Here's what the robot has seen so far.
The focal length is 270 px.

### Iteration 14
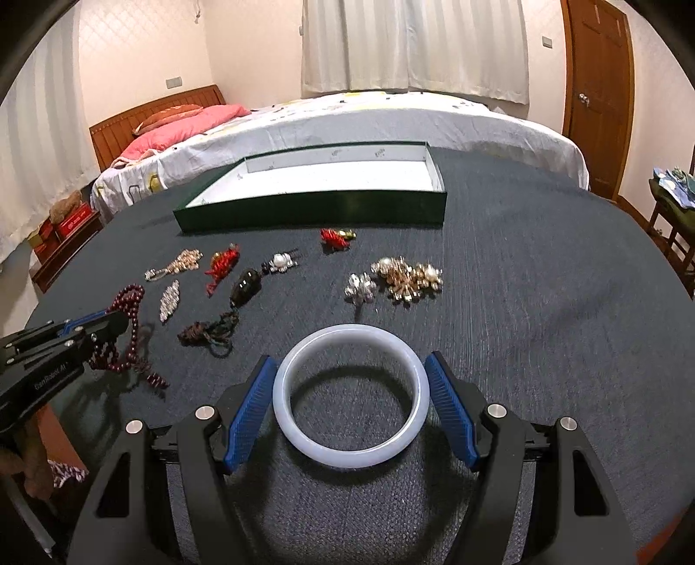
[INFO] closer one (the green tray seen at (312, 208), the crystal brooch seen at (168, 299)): crystal brooch
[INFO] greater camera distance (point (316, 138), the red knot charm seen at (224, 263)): point (316, 138)
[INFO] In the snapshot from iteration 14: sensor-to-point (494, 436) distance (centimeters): 6.1
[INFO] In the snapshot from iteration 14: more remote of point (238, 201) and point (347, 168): point (347, 168)

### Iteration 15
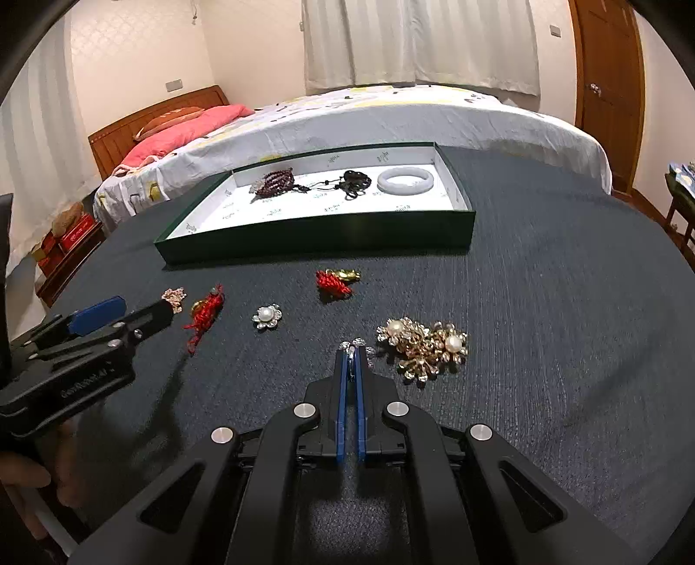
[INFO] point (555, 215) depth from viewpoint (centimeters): 22.8
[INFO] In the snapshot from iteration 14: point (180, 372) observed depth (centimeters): 15.1

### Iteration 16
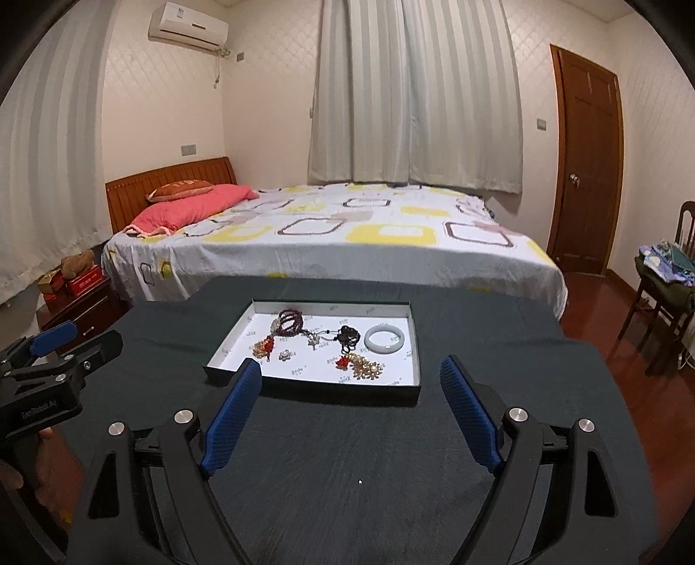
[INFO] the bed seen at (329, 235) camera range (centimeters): 80.4
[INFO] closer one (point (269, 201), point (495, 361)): point (495, 361)

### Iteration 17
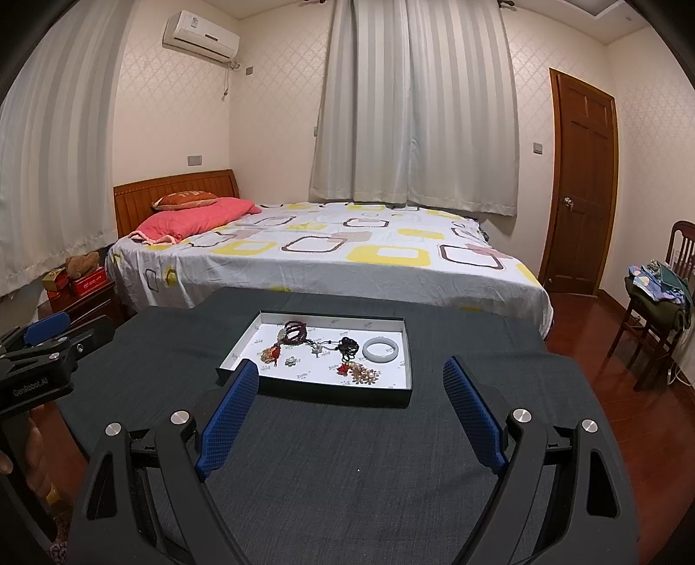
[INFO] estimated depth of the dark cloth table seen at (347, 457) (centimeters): 30.1
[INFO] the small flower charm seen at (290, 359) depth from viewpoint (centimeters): 47.9
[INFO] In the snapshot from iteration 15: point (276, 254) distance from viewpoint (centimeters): 23.6
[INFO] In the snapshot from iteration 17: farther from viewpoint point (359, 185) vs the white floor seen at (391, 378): point (359, 185)
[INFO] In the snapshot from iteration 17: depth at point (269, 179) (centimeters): 220.0
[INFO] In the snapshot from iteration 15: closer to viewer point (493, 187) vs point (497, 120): point (493, 187)
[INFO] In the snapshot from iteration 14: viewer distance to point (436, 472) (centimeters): 9.8
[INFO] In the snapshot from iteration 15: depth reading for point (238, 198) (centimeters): 36.2
